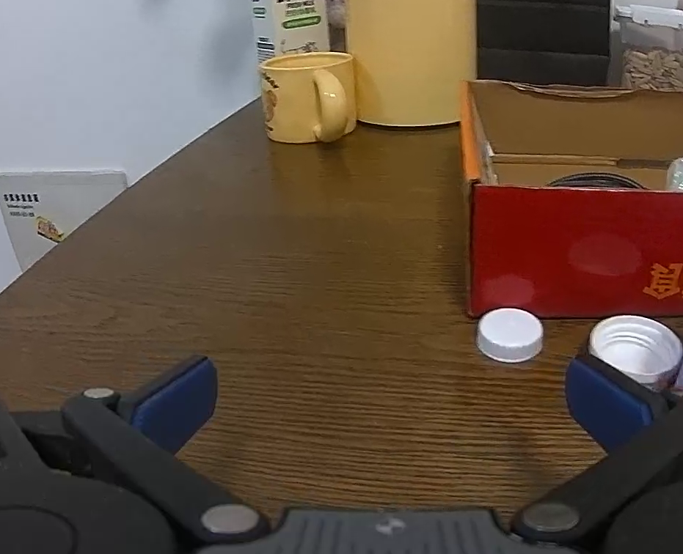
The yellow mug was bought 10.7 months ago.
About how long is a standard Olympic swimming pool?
A standard Olympic swimming pool is 50 metres long.
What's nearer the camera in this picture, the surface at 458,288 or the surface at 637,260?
the surface at 637,260
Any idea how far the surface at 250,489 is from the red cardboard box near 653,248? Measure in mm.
200 mm
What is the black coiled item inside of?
The black coiled item is inside the open red cardboard box.
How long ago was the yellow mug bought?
The yellow mug was bought 10.7 months ago.
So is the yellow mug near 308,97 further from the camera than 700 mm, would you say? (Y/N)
N
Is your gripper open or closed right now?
It is open.
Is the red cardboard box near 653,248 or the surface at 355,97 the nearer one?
the red cardboard box near 653,248
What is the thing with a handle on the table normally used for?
It is normally used for drinking hot or cold beverages.
